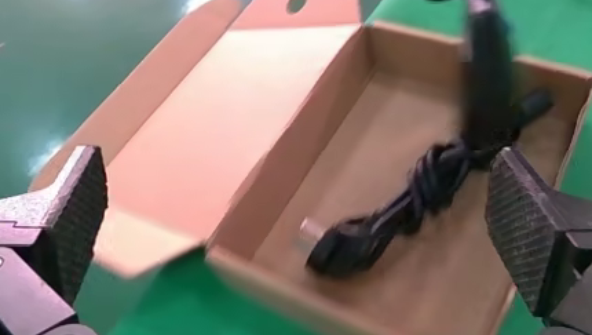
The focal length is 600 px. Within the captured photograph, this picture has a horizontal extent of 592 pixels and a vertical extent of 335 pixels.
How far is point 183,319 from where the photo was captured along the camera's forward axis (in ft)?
1.384

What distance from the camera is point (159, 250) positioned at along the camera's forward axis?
40.6 centimetres

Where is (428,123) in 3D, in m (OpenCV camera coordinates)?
(0.105, -0.036, 0.482)

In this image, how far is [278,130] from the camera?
1.566 ft

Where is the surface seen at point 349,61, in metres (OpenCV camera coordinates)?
(0.043, -0.087, 0.490)

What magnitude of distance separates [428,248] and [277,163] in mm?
121

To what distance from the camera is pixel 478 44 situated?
0.378 m

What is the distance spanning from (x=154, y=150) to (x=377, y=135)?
188mm

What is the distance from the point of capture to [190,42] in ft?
1.950

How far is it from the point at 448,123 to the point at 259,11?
0.225 m

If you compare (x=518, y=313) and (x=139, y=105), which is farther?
(x=139, y=105)

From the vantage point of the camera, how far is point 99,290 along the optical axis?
44.6 cm

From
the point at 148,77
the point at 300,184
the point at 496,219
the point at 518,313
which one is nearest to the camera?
the point at 496,219

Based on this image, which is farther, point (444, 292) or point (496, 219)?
point (444, 292)

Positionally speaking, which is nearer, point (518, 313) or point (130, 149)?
point (518, 313)

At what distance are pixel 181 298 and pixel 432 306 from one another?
0.174 meters

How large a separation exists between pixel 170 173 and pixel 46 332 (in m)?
0.399

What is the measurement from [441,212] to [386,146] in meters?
0.071

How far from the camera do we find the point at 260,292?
39.8 cm

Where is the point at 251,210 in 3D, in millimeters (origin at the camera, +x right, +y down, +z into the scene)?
(-32, 30, 426)

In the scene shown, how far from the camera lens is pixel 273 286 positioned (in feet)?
1.232

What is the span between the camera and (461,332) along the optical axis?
386 millimetres

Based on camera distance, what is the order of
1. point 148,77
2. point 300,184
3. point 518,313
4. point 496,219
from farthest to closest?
point 148,77, point 300,184, point 518,313, point 496,219
